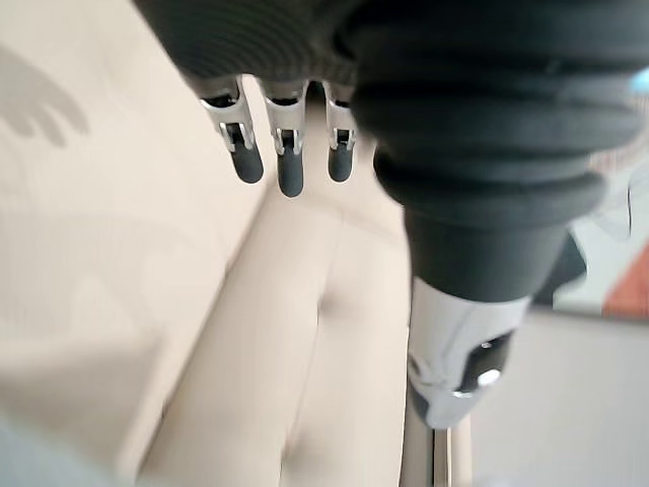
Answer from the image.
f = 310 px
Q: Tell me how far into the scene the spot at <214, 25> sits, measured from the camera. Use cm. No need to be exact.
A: ~6 centimetres
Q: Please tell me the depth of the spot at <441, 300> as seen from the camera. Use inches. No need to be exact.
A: ~3 inches
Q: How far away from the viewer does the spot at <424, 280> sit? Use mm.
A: ~70 millimetres
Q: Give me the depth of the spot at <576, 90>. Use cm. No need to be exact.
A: ~5 centimetres
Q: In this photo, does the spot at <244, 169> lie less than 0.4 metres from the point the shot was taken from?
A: yes
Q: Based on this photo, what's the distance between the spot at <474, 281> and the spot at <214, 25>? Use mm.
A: ~75 millimetres
